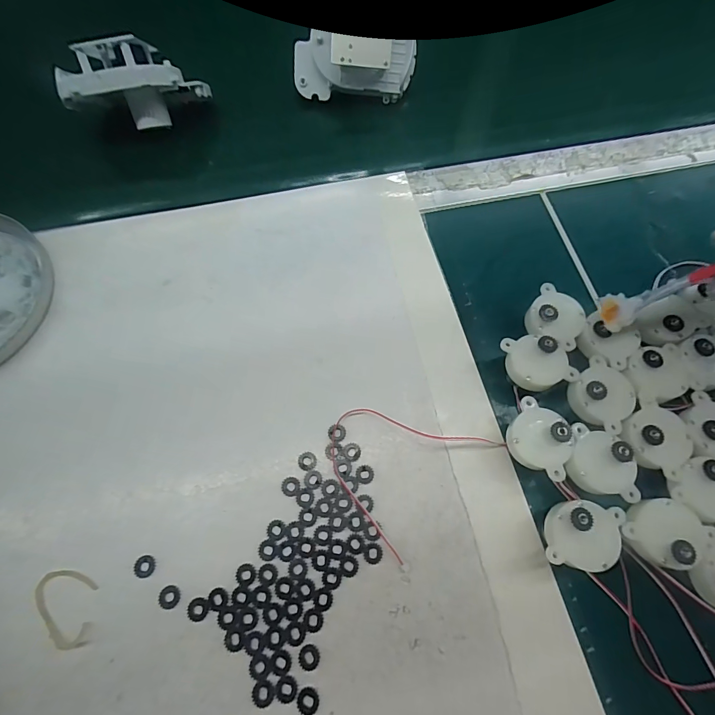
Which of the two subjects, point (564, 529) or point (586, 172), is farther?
point (586, 172)

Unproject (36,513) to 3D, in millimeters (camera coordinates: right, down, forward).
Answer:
(-186, 90, 226)

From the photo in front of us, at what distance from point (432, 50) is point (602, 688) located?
38.05 inches

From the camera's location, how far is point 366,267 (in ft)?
0.917

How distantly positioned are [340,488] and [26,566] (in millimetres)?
174

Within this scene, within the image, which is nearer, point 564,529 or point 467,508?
point 564,529

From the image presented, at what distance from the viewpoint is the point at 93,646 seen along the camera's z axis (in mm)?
193

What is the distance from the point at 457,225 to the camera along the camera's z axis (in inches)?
11.56

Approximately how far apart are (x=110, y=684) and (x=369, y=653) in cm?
12.6

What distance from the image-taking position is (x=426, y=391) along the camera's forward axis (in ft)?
0.806

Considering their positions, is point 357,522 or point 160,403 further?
point 160,403

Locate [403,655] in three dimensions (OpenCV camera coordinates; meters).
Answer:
(0.023, 0.148, 0.193)

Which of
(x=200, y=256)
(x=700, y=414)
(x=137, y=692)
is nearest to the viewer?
(x=137, y=692)

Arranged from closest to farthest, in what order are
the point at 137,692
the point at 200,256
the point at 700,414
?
the point at 137,692, the point at 700,414, the point at 200,256

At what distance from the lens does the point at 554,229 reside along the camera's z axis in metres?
0.292

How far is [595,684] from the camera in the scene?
192 millimetres

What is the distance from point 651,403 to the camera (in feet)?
0.715

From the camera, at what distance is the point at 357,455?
22.9cm

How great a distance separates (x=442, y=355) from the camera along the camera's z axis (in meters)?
0.254

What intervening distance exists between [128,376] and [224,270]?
9.7 centimetres

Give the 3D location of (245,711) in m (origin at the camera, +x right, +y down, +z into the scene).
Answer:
(-0.053, 0.167, 0.184)

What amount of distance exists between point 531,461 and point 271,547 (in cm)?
14.7
